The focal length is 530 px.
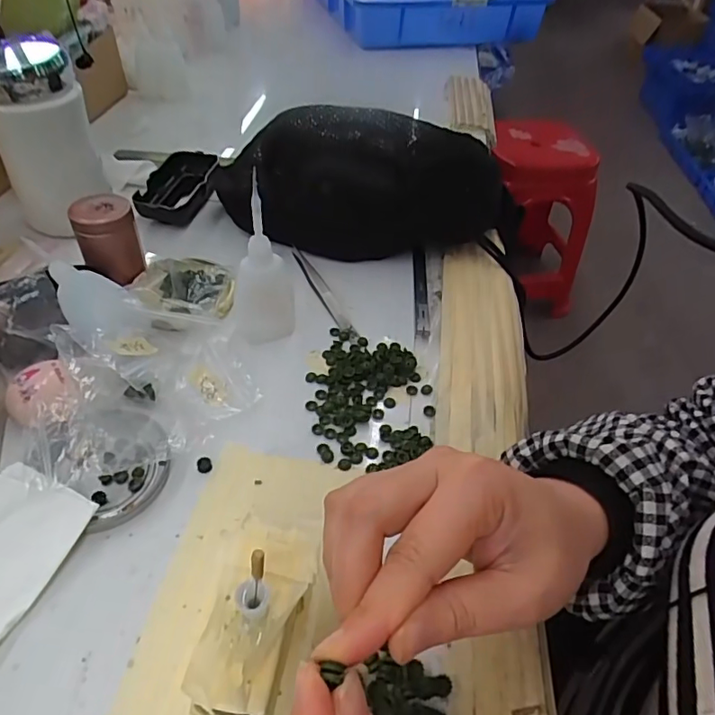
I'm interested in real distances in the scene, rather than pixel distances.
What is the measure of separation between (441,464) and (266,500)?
140 millimetres

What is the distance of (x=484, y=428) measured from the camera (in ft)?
1.161

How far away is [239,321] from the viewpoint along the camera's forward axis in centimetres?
38.3

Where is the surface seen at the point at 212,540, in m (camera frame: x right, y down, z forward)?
(-0.080, 0.101, 0.293)

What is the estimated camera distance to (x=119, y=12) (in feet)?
2.559

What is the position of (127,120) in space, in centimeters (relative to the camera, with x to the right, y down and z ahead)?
(-28.4, -29.3, 65.8)

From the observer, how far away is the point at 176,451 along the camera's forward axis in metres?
0.322

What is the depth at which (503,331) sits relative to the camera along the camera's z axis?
41.9 cm

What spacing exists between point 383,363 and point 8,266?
1.063 feet

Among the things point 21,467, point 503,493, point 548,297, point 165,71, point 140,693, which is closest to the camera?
point 503,493

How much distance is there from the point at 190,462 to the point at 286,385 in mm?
83

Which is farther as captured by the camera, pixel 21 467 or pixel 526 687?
pixel 21 467

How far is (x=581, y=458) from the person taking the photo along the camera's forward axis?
0.898 ft

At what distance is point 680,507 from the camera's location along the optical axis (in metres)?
0.267

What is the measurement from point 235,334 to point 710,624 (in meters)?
0.314

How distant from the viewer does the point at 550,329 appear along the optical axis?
1680 millimetres

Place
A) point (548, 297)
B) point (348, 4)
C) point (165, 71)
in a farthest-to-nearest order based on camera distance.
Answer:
point (548, 297)
point (348, 4)
point (165, 71)

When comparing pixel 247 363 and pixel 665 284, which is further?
pixel 665 284

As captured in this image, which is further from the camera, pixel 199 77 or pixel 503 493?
pixel 199 77

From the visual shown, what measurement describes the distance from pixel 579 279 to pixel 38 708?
1666 millimetres

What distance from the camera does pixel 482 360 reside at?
0.388m

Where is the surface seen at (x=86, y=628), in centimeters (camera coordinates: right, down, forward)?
(-13.2, 13.2, 25.9)

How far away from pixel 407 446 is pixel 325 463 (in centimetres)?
5.3
